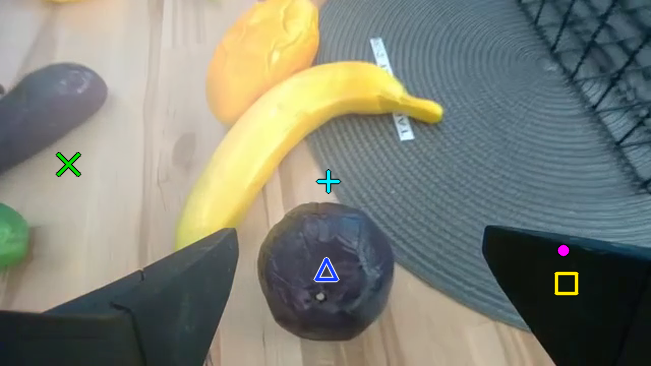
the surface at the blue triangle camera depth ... 0.140 m
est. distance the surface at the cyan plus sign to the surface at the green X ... 0.190 m
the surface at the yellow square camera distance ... 0.074 m
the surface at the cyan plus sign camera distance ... 0.219 m
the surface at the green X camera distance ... 0.237 m
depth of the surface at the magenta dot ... 0.077 m
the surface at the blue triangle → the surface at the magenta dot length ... 0.088 m
